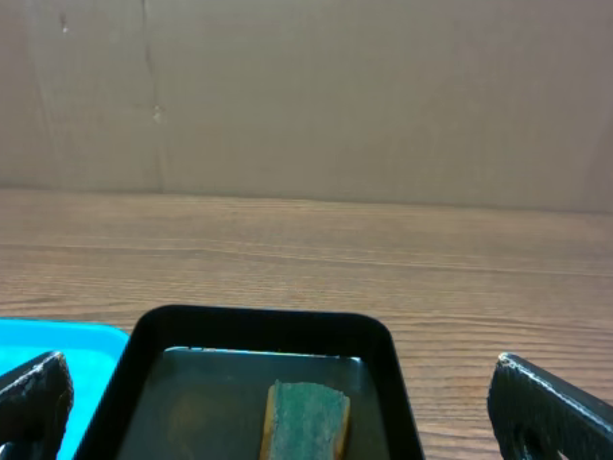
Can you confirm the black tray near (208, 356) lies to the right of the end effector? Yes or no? No
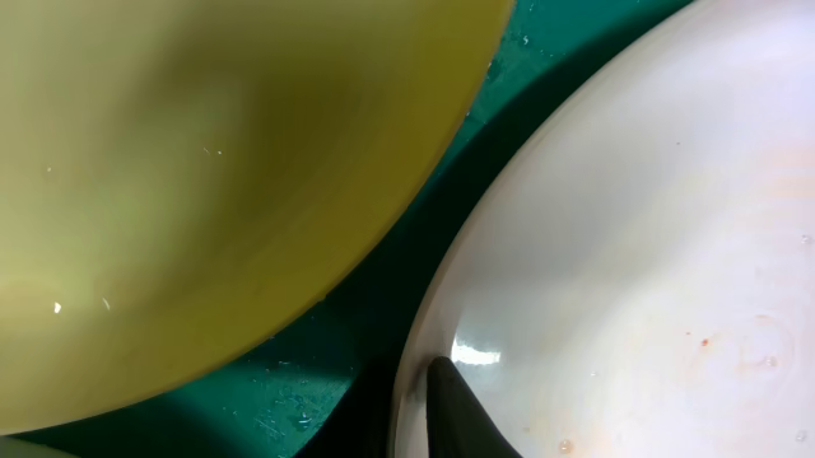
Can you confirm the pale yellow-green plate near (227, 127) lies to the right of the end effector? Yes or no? No
